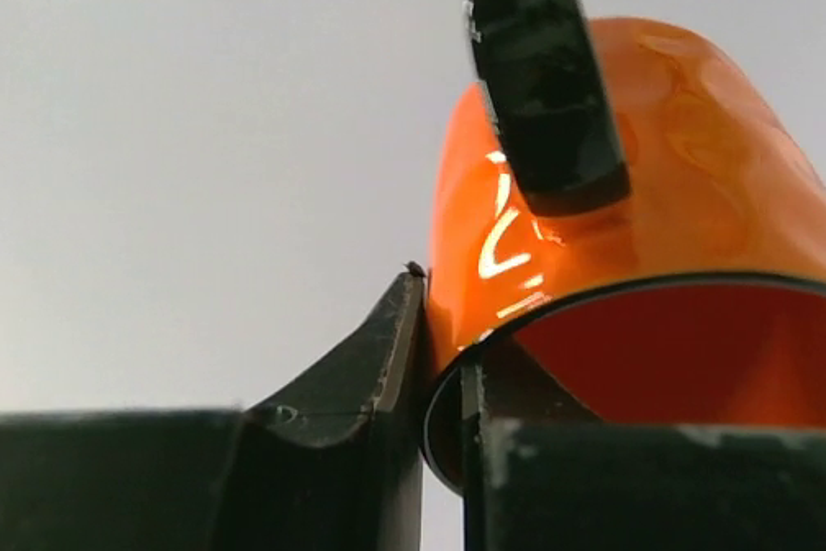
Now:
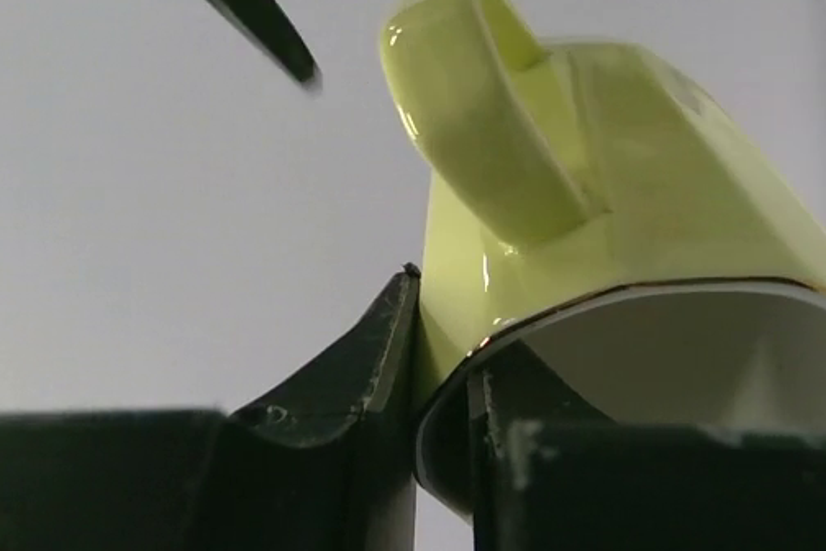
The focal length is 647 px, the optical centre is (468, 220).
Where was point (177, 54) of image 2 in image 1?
[191, 7]
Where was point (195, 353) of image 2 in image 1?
[200, 333]
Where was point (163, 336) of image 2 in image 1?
[165, 315]
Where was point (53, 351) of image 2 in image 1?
[45, 329]
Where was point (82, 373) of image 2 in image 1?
[76, 353]
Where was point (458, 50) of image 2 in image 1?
moved
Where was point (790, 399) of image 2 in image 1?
moved
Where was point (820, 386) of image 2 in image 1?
moved
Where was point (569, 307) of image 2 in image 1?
moved
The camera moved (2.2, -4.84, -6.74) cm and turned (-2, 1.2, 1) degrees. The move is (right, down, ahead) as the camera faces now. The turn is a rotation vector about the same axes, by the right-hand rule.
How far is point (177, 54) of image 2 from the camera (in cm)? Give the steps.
Match in image 1: (191, 7)
Lens distortion: small
Corrected for the turn = (191, 7) rotated by (2, -1.2, -1) degrees = (167, -15)
Disparity in y = -15 − 54 = -69 px
Pixels from centre = -15 − 220 = -235 px
Depth = (focal length × move down − pixels from centre × move ahead) / disparity = (647 × (-4.84) − (-235) × (-6.74)) / (-69) = (-3131.48 − 1583.9) / (-69) = -4715.38 / (-69) = 68.3 cm
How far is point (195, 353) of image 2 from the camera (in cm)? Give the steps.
Match in image 1: (200, 333)
Lens distortion: small
Corrected for the turn = (200, 333) rotated by (2, -1.2, -1) degrees = (187, 316)
Disparity in y = 316 − 353 = -37 px
Pixels from centre = 316 − 220 = 96 px
Depth = (focal length × move down − pixels from centre × move ahead) / disparity = (647 × (-4.84) − 96 × (-6.74)) / (-37) = (-3131.48 − (-647.04)) / (-37) = -2484.44 / (-37) = 67.1 cm
